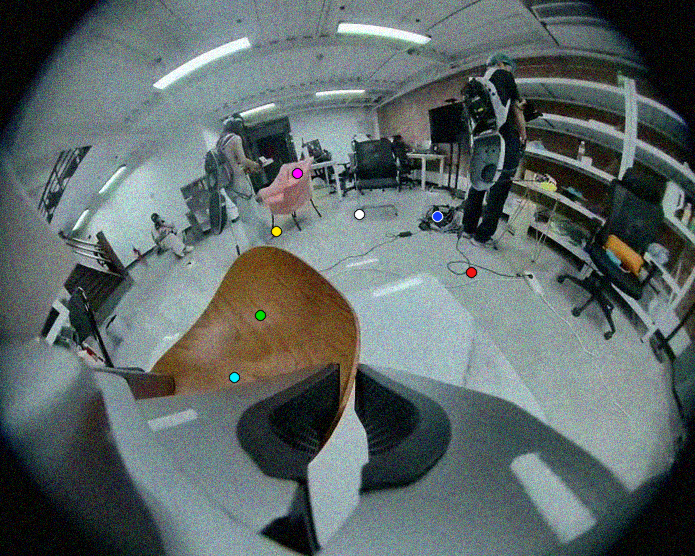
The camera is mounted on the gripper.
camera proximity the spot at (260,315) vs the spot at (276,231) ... The spot at (260,315).
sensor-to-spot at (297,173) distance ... 207 cm.
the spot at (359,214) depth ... 220 cm.
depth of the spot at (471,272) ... 104 cm.
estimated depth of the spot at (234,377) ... 14 cm.
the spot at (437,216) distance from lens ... 170 cm.
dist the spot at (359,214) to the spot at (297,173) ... 112 cm.
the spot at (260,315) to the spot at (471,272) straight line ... 134 cm.
